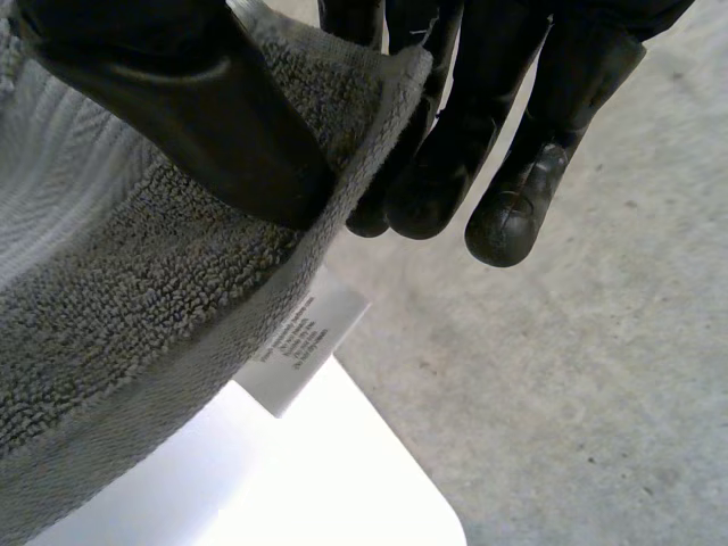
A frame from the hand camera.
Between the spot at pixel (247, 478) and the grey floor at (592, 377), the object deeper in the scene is the grey floor at (592, 377).
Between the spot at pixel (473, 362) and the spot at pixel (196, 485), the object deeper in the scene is the spot at pixel (473, 362).
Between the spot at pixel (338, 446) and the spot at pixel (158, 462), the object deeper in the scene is the spot at pixel (338, 446).
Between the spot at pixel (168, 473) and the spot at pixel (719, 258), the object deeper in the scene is the spot at pixel (719, 258).
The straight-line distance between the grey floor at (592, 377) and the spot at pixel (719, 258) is 20.1 cm.
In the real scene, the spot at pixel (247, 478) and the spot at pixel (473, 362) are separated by 34.2 cm, point to point.
